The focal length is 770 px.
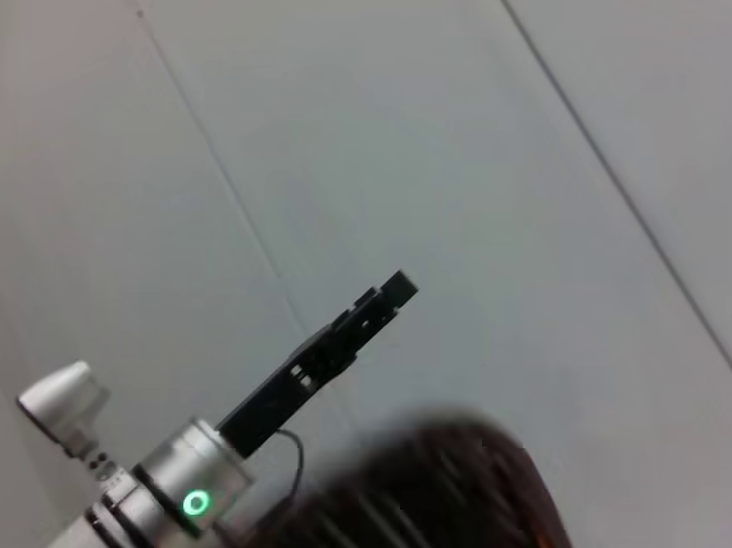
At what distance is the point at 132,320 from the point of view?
3.282 ft

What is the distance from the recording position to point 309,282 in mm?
771

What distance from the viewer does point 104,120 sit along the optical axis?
38.53 inches

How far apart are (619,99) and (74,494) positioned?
92.8 centimetres

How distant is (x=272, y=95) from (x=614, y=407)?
434mm

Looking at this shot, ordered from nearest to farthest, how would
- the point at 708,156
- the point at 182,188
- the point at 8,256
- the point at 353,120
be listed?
the point at 708,156, the point at 353,120, the point at 182,188, the point at 8,256

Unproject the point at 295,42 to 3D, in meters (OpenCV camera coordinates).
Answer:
(-0.067, -0.220, 0.737)

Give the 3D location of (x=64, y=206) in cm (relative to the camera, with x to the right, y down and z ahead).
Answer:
(-41.7, -9.3, 108.3)

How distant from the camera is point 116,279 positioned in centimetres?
101.6

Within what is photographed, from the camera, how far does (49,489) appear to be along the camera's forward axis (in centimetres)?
116.5

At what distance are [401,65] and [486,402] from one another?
295 mm

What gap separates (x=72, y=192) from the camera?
3.488 ft

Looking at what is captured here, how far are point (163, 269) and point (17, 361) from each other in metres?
0.443

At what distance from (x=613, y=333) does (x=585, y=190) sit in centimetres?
10.9

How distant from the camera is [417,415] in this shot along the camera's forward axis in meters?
0.702

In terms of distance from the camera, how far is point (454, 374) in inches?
26.38

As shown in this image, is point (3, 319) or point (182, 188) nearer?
point (182, 188)

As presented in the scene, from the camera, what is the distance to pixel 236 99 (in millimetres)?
805

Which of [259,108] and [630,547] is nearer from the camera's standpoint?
[630,547]

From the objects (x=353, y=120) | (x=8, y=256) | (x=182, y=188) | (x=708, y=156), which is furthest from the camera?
(x=8, y=256)

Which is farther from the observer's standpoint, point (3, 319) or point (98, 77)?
point (3, 319)

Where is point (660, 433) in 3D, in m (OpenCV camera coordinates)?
(0.216, 0.117, 0.574)

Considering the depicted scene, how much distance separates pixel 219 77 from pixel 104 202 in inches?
11.49
